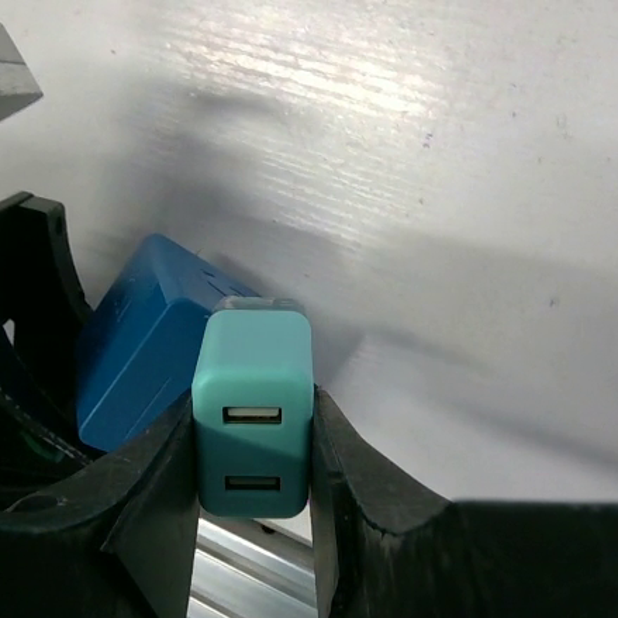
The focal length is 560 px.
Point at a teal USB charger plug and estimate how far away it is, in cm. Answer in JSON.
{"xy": [254, 383], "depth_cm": 11.6}
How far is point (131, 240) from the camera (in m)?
0.26
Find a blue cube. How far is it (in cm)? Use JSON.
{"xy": [141, 341], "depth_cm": 16.6}
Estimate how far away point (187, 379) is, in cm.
17.4
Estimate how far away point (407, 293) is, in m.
0.22
